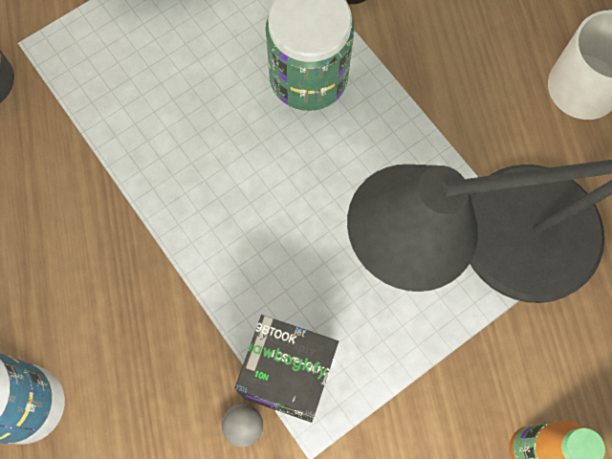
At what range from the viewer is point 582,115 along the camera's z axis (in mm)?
841

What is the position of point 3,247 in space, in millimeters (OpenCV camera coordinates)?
(-317, 19, 803)

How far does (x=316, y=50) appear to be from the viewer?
0.735 meters

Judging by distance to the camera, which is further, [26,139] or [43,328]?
[26,139]

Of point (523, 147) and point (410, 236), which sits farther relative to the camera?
point (523, 147)

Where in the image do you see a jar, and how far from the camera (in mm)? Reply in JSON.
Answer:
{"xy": [309, 51], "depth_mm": 735}

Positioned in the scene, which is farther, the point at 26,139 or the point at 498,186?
the point at 26,139

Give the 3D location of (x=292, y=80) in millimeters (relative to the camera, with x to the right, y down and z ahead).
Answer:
(-14, -152, 784)

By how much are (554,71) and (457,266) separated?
0.319m

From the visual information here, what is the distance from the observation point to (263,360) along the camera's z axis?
2.117 ft

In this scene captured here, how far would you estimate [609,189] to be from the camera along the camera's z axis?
2.267ft

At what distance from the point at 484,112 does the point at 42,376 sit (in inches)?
21.11

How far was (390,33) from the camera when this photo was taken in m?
0.879

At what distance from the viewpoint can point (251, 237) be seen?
80.8 cm

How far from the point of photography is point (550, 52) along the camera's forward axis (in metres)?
0.874

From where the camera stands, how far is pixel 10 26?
87.8 cm

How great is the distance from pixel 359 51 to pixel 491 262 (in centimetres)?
28.4

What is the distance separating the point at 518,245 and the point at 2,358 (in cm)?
50.3
